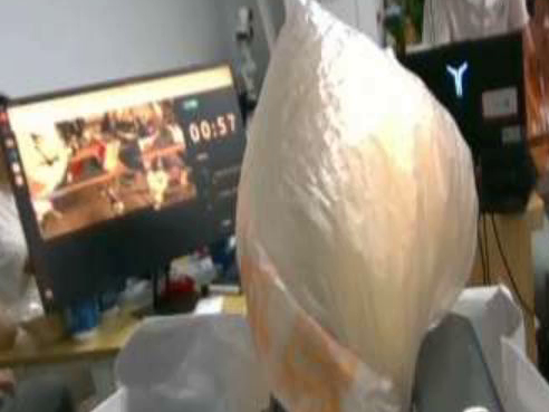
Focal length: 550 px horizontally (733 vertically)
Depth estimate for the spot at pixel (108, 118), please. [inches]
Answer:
55.4in
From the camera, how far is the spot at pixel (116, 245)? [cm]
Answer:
139.4cm
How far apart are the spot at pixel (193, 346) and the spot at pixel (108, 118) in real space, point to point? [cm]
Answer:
106.4cm
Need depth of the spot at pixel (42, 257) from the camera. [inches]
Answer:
50.0in
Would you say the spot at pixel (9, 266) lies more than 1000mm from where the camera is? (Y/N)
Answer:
Y
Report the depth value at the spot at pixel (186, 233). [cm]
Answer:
150.7cm
